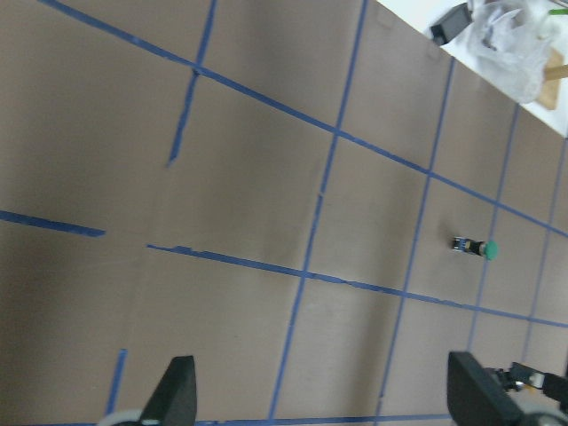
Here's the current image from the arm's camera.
Quick one: depth of the spot at pixel column 376, row 339 in inches? Answer: 30.1
Can you tell how far the spot at pixel column 28, row 51 is from the camera in inches? Answer: 17.4
How far from the spot at pixel column 213, row 35 is the spot at pixel column 469, row 230 in inches? Answer: 25.4
